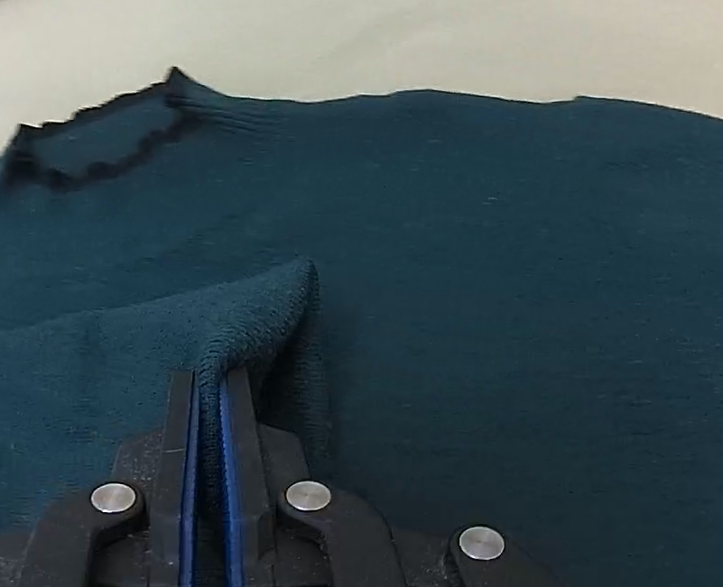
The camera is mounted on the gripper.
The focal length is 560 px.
<question>What's the depth of the sweater near <494, 297> in this frame (centimeters)?</question>
<answer>It's about 16 centimetres away.</answer>
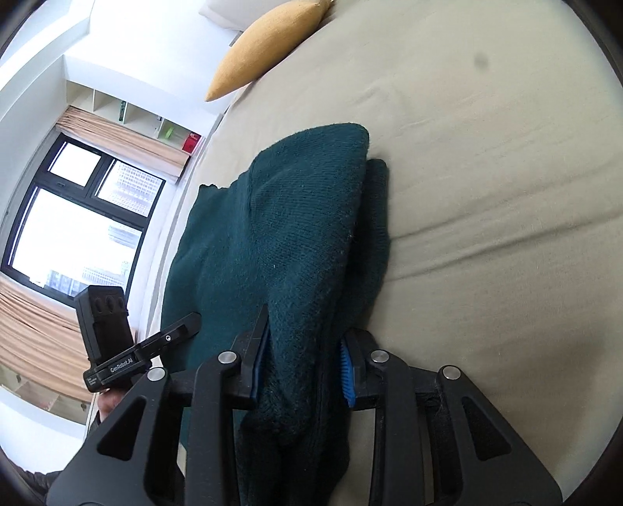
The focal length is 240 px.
<question>What's the depth of the surface at <124, 211> in this frame (centimeters)?</question>
<answer>It's about 217 centimetres away.</answer>
